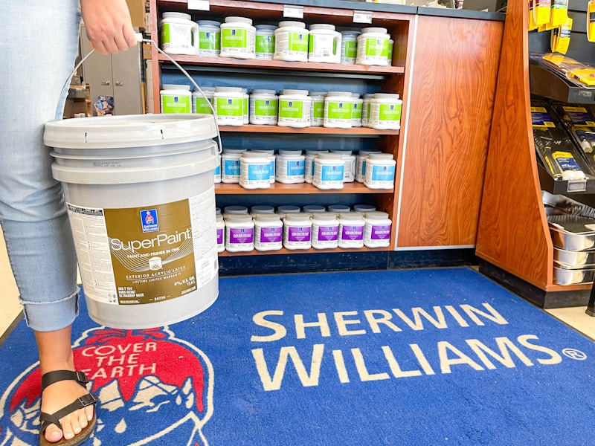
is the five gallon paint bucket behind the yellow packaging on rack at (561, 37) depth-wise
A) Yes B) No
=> B
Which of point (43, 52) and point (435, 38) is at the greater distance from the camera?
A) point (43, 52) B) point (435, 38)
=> B
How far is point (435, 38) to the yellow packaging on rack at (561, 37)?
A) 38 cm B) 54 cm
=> A
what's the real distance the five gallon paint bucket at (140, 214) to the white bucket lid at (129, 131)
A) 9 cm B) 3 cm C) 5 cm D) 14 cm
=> D
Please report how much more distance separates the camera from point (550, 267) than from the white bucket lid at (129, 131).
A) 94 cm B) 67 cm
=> B
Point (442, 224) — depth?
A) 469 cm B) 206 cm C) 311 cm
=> B
